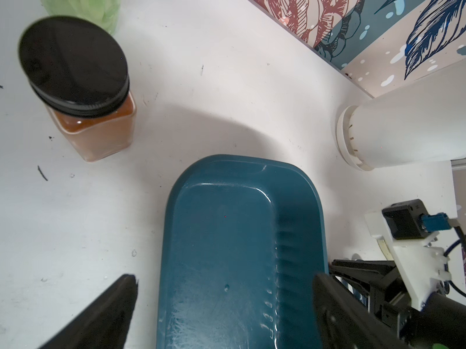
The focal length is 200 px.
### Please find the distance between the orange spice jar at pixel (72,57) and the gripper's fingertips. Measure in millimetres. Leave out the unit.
122

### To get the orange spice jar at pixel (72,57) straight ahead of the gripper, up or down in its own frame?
up

